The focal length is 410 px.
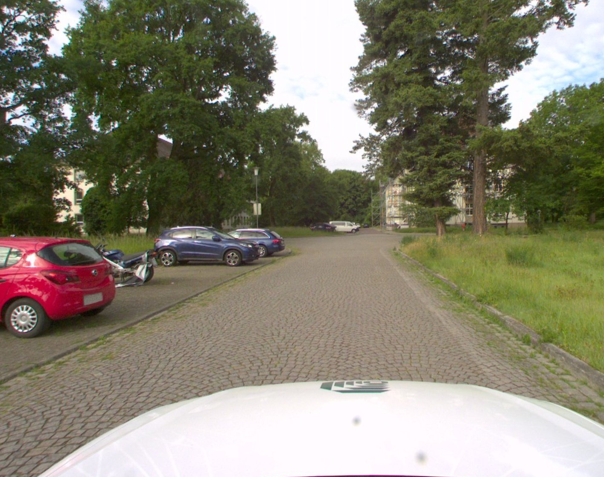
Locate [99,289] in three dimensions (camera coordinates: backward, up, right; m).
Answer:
(-7.44, -0.83, -3.33)

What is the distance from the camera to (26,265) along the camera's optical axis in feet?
22.4

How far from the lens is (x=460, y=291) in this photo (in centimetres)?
890

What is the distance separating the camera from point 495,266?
35.9 ft

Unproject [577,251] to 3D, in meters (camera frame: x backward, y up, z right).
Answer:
(-13.78, -0.49, 9.91)

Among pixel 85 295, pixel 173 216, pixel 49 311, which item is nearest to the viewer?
pixel 49 311

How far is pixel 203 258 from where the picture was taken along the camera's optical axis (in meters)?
17.1

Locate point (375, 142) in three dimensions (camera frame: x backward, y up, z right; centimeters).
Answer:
(-3157, 738, 590)

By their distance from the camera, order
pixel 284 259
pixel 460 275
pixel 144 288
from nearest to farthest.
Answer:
pixel 460 275 < pixel 144 288 < pixel 284 259

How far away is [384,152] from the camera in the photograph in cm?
3145

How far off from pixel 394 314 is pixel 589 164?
37461mm

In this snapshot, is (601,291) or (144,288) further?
(144,288)

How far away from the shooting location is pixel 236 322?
6.78 m

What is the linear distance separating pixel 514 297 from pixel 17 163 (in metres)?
31.3

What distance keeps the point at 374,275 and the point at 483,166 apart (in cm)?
1799

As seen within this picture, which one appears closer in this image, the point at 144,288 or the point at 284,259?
the point at 144,288

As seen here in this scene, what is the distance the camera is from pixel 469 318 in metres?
6.58

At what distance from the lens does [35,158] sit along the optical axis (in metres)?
24.6

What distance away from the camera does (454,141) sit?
1057 inches

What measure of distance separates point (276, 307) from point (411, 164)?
22.1m

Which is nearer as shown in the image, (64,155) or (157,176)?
(64,155)

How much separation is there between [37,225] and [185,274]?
26710 millimetres

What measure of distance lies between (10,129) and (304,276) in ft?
91.8
